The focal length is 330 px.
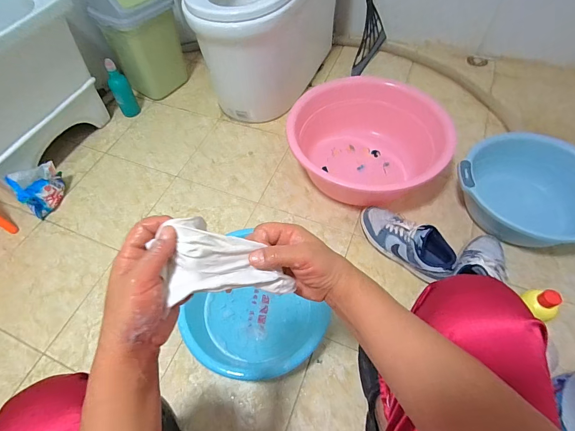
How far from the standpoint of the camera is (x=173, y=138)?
3.946 ft

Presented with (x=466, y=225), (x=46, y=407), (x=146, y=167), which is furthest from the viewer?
(x=146, y=167)

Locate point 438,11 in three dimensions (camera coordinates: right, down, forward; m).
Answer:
(0.645, -0.881, 1.457)

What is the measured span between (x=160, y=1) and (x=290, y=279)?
1153mm

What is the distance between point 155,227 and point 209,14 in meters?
0.876

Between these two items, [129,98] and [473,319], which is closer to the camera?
[473,319]

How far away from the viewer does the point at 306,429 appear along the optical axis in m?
0.718

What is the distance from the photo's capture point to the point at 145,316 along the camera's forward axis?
10.57 inches

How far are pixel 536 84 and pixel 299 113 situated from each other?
935 millimetres

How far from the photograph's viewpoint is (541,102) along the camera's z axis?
4.163ft

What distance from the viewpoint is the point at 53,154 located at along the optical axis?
1.084m

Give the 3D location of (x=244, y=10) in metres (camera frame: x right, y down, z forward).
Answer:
(-0.127, -0.600, 0.958)

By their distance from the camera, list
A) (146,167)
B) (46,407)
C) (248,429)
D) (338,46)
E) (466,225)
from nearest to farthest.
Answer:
1. (46,407)
2. (248,429)
3. (466,225)
4. (146,167)
5. (338,46)

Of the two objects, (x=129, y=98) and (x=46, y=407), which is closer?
(x=46, y=407)

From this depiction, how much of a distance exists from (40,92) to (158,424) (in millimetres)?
1086

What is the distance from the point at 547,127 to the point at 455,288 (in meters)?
1.237

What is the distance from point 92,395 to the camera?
260 millimetres

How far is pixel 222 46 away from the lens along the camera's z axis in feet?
3.359

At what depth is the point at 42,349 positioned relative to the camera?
80.9 cm

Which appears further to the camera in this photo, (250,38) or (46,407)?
(250,38)

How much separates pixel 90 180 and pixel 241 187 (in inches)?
21.02

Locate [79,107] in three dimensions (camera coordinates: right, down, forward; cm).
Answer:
(-72.7, -37.7, 110.9)

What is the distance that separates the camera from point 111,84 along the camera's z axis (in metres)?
1.153
